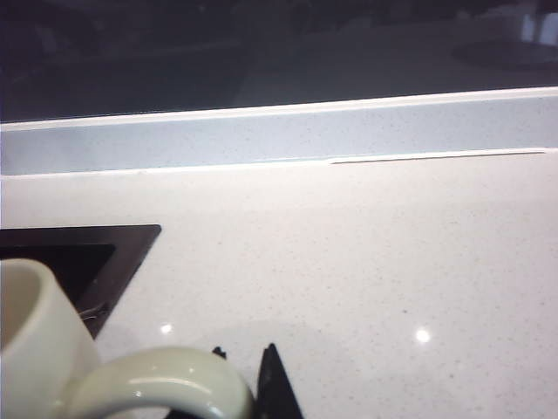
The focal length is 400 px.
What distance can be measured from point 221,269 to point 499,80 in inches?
11.85

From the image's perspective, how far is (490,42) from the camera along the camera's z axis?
0.348 metres

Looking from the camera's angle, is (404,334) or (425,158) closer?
(404,334)

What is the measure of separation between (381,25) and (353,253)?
0.686ft

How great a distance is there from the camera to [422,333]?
0.207 m

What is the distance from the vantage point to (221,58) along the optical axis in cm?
37.1

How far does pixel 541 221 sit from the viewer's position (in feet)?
0.927

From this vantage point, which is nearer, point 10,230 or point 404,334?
point 404,334

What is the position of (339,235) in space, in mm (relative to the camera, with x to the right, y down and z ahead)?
(41, 20, 289)

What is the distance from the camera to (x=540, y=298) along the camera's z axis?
0.221 meters

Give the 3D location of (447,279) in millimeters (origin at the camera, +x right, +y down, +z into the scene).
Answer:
(98, 43, 239)

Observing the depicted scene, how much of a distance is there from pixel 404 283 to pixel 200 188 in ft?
0.689

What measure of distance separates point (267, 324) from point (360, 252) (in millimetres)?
85

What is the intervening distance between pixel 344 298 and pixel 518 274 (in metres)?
0.105

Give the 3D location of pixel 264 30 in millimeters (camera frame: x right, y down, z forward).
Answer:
(-17, -159, 356)

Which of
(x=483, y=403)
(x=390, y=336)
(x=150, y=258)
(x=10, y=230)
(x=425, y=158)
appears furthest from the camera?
(x=425, y=158)

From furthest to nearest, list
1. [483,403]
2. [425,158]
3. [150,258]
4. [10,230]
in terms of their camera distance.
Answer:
[425,158] → [10,230] → [150,258] → [483,403]

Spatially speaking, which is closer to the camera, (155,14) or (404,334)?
(404,334)

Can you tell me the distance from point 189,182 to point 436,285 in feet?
0.804

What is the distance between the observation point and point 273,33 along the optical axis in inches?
14.04

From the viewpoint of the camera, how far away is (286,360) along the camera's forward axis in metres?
0.199

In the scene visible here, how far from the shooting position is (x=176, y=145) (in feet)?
1.290

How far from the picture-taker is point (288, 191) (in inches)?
13.84
